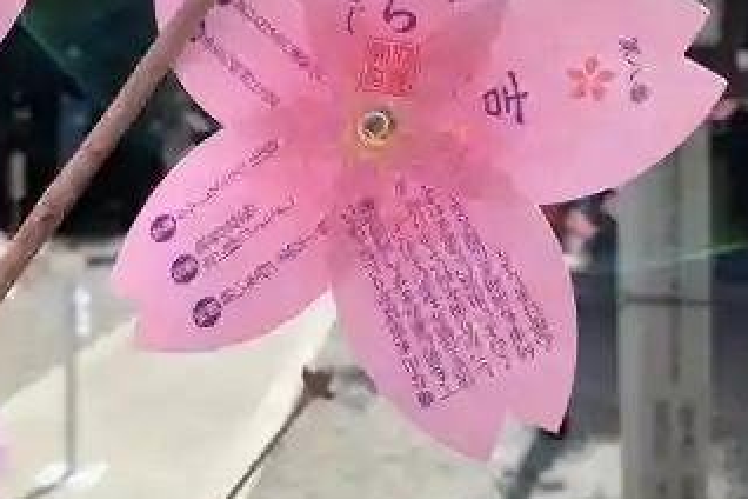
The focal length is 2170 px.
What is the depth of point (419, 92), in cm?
38.7
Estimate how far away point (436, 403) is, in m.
0.386
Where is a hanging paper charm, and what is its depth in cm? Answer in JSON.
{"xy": [410, 140], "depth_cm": 38.8}
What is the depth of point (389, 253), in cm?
38.8
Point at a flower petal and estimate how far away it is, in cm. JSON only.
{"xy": [457, 311], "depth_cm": 38.7}
